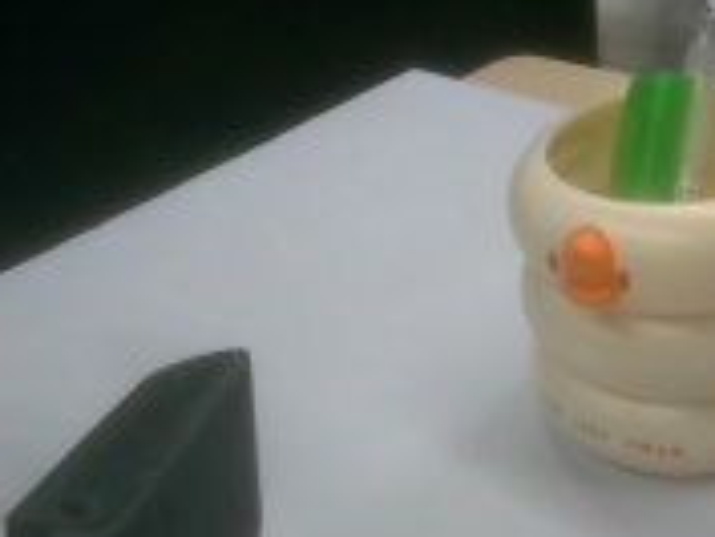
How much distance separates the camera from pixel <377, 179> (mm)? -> I'd estimate 505 mm.
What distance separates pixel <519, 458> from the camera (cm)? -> I'd estimate 29.7 cm.
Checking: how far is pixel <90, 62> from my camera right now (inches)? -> The camera is 35.6 in from pixel <90, 62>.
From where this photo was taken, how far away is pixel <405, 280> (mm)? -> Looks like 409 mm.
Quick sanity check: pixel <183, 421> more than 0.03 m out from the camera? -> yes
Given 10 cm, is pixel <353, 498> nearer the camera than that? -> no
